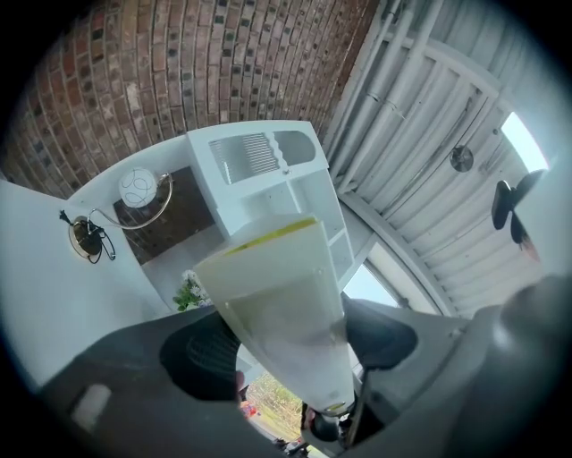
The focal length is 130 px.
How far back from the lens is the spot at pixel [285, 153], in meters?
About 0.567 metres
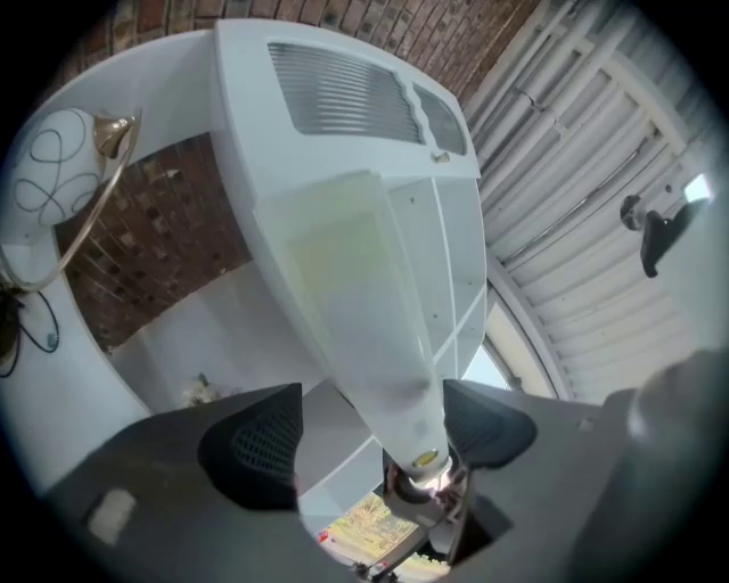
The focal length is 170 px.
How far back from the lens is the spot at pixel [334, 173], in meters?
About 0.152 metres
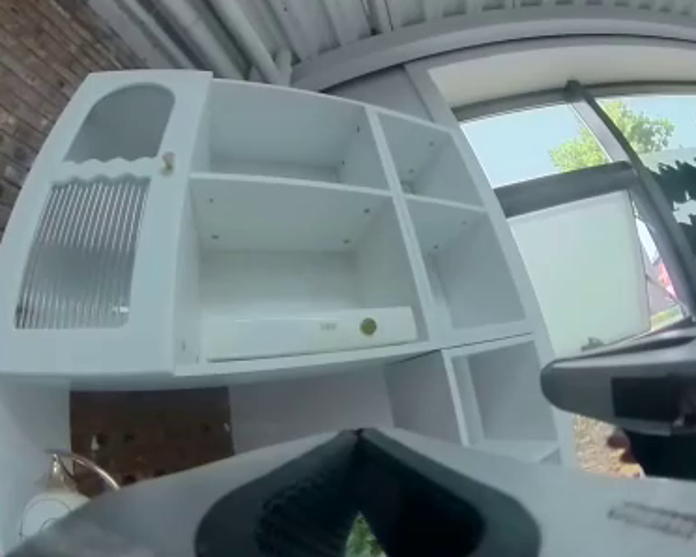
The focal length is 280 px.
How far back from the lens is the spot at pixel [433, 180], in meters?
About 0.850 metres
